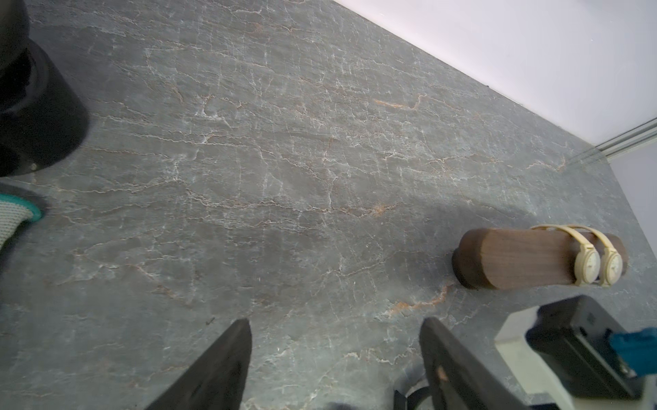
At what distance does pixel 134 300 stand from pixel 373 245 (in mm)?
206

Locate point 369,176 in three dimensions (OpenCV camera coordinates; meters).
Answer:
(0.048, -0.029, 0.285)

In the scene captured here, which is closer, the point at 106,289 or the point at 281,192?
the point at 106,289

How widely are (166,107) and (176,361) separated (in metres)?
0.209

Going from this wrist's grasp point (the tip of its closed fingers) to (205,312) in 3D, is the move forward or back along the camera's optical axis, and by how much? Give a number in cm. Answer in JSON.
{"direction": "forward", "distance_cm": 8.1}

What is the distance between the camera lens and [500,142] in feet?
1.423

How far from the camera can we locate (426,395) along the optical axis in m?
0.204

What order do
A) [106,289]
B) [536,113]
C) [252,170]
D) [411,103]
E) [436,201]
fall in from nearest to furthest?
[106,289], [252,170], [436,201], [411,103], [536,113]

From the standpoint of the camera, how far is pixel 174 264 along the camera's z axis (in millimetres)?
180

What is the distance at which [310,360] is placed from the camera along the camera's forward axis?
0.189 m

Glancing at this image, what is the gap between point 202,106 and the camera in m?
0.240

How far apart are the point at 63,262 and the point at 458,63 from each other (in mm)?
651

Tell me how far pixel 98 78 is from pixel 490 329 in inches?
18.57

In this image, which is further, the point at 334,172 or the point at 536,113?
the point at 536,113

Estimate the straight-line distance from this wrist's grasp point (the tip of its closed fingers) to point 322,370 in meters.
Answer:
0.124

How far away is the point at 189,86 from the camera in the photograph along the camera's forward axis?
243 millimetres

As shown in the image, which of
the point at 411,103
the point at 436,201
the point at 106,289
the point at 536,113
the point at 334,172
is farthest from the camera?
the point at 536,113

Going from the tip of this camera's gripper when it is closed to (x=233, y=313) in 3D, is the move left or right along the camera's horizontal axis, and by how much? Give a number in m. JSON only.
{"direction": "left", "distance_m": 0.078}

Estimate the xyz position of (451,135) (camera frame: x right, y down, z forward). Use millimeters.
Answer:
(200, -103, 382)

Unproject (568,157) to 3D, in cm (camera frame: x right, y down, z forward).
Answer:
(54.0, -9.6, 52.4)

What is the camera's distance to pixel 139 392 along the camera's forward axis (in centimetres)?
14.8

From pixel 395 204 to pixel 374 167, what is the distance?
5.1 cm

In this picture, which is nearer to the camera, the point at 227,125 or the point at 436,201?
the point at 227,125

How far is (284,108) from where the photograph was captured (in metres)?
0.278

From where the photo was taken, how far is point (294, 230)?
0.225 meters

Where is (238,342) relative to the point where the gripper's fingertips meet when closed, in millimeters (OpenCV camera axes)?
(-34, -3, -11)

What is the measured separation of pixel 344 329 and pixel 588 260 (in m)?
0.240
